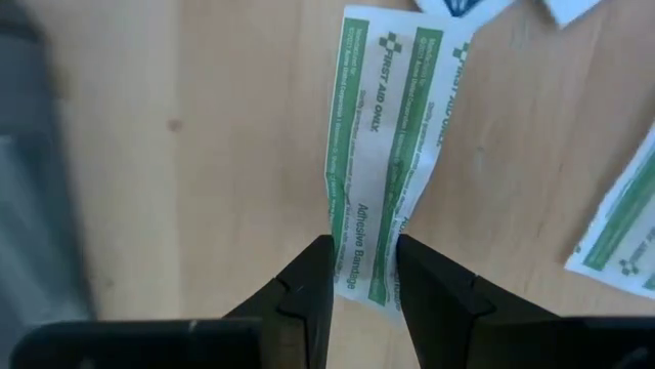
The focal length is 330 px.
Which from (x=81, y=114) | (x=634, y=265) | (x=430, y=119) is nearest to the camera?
(x=430, y=119)

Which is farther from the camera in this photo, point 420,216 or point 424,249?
point 420,216

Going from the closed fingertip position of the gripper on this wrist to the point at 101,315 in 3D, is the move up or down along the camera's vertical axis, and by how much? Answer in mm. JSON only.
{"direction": "down", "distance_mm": 43}

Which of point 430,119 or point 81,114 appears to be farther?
point 81,114

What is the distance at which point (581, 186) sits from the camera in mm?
108

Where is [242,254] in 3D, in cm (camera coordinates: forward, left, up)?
(13.7, 3.6, -2.8)

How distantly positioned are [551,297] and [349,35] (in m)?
0.114

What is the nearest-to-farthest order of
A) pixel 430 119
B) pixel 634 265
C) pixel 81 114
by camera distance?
pixel 430 119 < pixel 634 265 < pixel 81 114

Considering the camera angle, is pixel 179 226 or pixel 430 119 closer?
pixel 430 119

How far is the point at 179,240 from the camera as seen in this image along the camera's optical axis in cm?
14.0

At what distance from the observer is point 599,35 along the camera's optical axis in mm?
97

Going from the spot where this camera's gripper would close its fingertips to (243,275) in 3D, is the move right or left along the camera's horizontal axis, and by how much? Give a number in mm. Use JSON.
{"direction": "left", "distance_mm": 47}

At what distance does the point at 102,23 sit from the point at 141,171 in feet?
0.186

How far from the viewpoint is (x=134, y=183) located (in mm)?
137

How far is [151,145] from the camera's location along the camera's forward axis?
0.429ft

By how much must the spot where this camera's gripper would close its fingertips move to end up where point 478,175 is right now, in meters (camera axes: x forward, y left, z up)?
(0.003, -0.040, 0.023)

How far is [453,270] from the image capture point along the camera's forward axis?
0.255 feet

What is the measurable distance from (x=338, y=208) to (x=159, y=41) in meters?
0.090

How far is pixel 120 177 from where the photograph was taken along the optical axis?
0.137 meters

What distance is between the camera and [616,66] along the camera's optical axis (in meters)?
0.098

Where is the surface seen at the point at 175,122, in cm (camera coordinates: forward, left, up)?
(12.7, 5.9, 2.5)

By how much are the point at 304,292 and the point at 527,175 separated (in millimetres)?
86

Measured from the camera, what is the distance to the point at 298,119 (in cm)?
11.8

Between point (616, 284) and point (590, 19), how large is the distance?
88mm

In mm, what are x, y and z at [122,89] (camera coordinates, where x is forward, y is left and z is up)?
(127, 80, 38)

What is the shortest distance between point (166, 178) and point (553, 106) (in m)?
0.142

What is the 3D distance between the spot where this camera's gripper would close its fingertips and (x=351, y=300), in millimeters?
36
